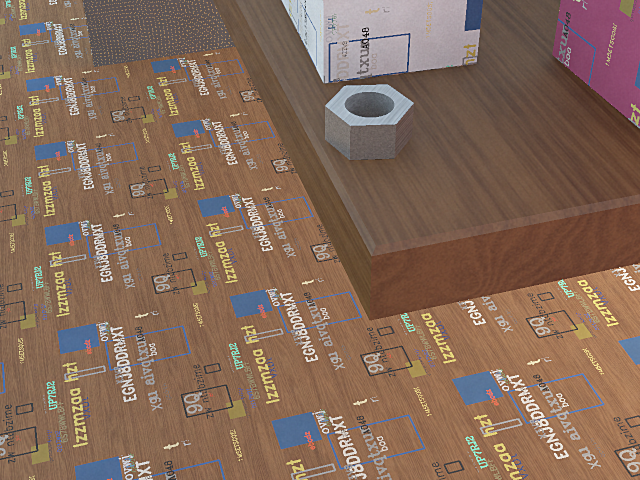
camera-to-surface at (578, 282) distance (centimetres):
166
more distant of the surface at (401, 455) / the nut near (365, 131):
surface at (401, 455)
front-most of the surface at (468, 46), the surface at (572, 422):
surface at (468, 46)
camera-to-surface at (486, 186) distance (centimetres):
31
